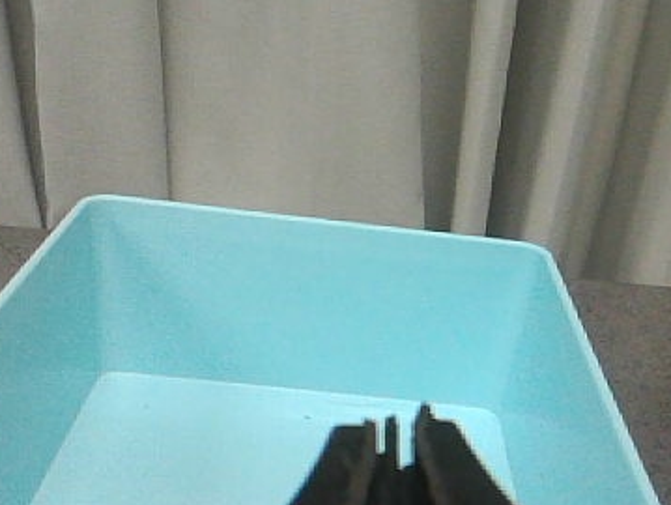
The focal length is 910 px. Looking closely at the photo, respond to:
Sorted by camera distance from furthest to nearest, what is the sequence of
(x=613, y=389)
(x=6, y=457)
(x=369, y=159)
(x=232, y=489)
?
1. (x=369, y=159)
2. (x=613, y=389)
3. (x=232, y=489)
4. (x=6, y=457)

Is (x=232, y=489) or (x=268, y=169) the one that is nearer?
(x=232, y=489)

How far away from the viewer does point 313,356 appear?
50.2cm

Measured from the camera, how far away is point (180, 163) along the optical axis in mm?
680

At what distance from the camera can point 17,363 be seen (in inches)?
15.15

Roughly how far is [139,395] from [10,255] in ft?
0.668

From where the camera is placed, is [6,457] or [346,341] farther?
[346,341]

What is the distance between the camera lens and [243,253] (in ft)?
1.574

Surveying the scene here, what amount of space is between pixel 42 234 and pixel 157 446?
27.4 centimetres

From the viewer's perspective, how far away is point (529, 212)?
0.706m

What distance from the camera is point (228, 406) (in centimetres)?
49.2

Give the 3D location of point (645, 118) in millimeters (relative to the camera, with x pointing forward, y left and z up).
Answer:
(686, -235, 101)

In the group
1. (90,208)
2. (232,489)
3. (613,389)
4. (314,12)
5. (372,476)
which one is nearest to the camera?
(372,476)

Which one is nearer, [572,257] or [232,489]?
[232,489]

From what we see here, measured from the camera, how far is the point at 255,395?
50.3 cm

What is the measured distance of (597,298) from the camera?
2.225ft

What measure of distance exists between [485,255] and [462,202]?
0.217m

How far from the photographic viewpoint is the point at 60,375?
0.440 metres

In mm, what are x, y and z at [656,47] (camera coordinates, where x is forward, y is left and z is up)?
(665, -236, 150)

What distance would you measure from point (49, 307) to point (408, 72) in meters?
0.319

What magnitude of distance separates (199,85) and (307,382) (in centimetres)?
25.2

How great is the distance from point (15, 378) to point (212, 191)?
0.321 m

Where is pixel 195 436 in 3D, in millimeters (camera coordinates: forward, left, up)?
(465, 70, -93)
